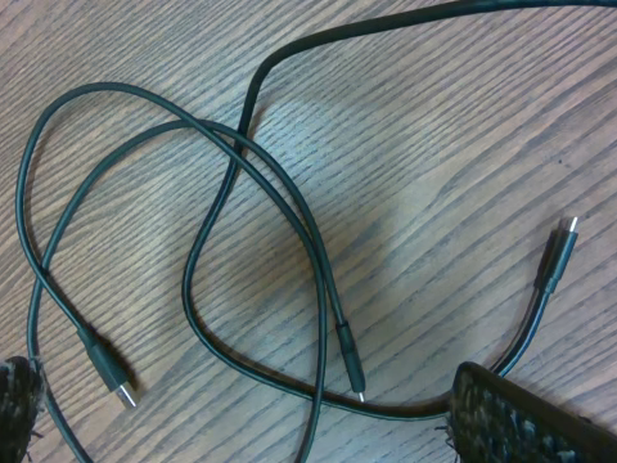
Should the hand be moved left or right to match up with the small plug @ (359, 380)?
Should be right.
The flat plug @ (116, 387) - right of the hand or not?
No.
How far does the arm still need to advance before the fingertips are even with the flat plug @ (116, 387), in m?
Close to 0.090 m.
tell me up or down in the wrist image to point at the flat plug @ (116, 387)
It has to go down to point at the flat plug @ (116, 387).
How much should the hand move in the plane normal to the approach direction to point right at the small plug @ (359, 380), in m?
The alignment correction needed for the small plug @ (359, 380) in the tool frame is 0.053 m right and 0.081 m down.
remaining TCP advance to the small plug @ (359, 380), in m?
About 0.084 m along the axis.
